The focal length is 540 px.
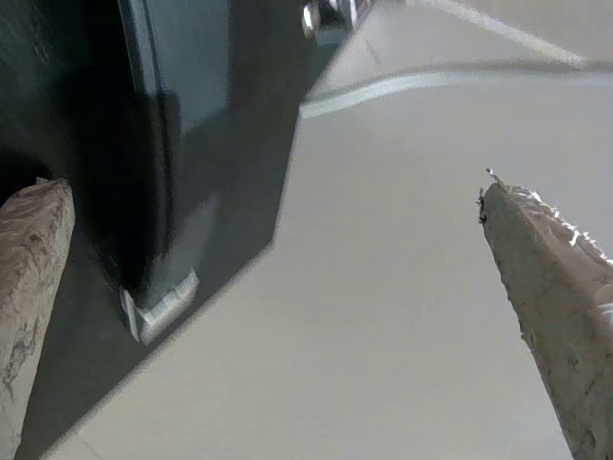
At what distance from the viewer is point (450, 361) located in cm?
47.8

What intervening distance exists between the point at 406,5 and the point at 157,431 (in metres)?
0.48

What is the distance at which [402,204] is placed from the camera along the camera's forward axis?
50.6cm

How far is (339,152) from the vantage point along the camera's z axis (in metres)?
0.53

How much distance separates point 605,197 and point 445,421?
0.23 m

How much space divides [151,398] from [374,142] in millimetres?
336

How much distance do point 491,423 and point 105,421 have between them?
369 mm

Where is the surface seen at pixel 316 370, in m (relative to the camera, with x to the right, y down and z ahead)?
(0.007, 0.130, 0.501)

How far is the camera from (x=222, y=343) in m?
0.52

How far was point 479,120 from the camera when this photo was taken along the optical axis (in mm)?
501

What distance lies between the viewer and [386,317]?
494mm

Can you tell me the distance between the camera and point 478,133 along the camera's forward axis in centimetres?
50.0

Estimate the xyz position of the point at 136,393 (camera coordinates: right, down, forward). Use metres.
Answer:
(-0.175, 0.168, 0.535)

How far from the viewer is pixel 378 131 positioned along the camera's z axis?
520mm

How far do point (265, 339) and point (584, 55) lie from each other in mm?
364

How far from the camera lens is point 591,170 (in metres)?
0.48

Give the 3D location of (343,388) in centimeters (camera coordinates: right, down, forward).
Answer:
(3.2, 14.3, 49.3)

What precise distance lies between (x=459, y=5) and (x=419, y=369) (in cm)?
32.1
